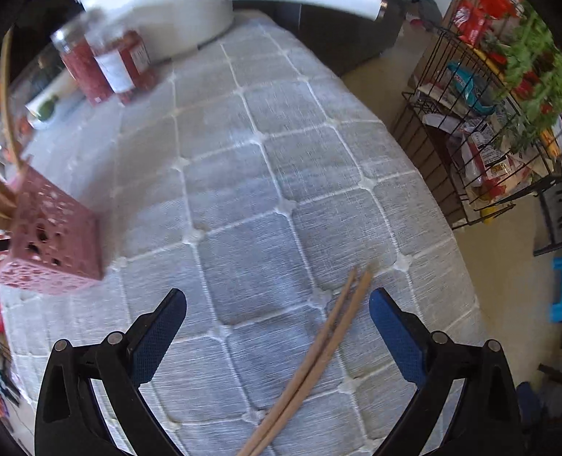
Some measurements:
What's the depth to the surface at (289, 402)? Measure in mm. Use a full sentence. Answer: In camera coordinates, the surface at (289, 402) has a depth of 122mm.
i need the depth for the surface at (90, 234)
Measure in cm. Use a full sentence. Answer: The camera is separated from the surface at (90, 234) by 14.5cm.
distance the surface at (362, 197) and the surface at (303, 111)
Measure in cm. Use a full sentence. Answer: The straight-line distance between the surface at (362, 197) and the surface at (303, 111) is 10.2cm.
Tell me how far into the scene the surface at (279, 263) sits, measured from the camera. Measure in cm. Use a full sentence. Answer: Relative to the camera, the surface at (279, 263) sits at a depth of 15.6cm.
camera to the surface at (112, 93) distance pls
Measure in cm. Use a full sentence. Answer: The surface at (112, 93) lies at roughly 20.8cm from the camera.
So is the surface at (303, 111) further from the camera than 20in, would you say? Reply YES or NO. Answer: NO
